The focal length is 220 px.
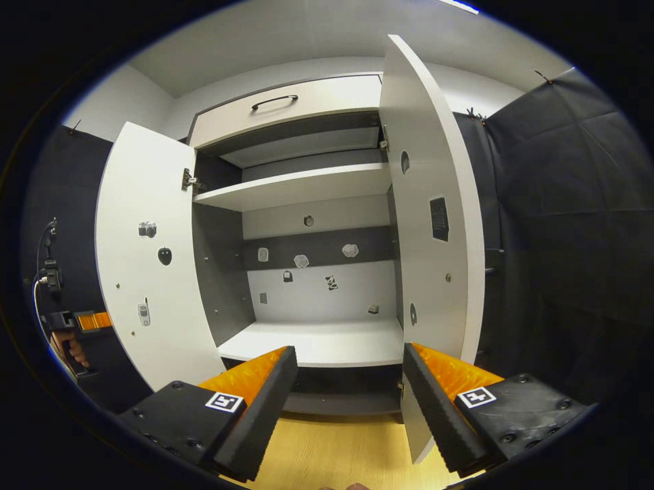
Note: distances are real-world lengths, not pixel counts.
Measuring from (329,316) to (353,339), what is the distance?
16.9 cm

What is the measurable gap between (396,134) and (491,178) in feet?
2.710

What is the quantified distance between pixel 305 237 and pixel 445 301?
53.4 cm

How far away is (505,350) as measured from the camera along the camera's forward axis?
0.629 m

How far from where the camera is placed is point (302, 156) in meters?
0.615

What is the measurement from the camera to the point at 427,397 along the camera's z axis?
7.3cm

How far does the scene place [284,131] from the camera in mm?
412

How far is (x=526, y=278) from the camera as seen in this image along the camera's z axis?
59.7cm

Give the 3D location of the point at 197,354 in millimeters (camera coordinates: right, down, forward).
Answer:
(-289, 264, 355)

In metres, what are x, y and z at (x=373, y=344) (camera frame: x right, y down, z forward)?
(0.105, 0.263, 0.453)

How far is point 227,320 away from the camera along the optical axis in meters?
0.523

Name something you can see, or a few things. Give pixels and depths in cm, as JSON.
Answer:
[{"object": "white shoe cabinet", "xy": [310, 187], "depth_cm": 46.4}]

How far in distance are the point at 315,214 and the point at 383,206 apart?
20.5cm

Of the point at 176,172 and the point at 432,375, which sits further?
the point at 176,172

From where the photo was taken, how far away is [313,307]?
0.658 m

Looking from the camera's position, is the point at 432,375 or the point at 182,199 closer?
the point at 432,375

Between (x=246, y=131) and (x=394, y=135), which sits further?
(x=246, y=131)

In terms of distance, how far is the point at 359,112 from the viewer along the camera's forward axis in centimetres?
35.9
